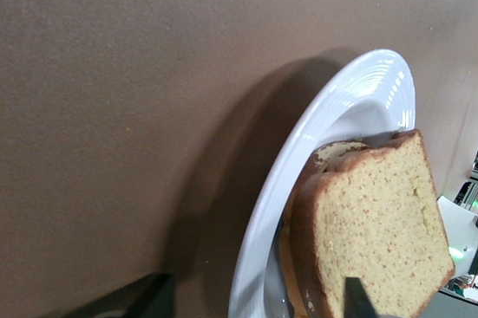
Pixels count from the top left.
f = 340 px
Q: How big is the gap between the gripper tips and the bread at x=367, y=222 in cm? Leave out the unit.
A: 7.8
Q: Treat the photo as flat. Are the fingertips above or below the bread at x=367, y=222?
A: below
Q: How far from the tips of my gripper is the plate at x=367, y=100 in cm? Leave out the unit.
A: 12.6
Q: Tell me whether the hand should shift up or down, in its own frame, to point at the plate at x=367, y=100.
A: up
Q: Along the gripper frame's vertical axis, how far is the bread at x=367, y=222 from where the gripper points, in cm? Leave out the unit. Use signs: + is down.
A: -2.9
